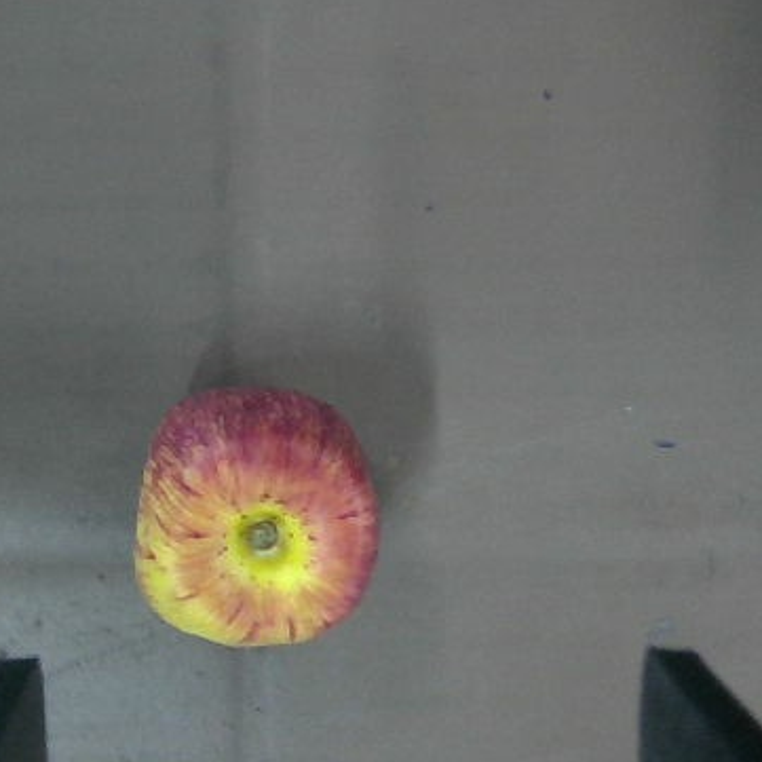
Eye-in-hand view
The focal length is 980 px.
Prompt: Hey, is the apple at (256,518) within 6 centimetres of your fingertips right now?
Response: Nope

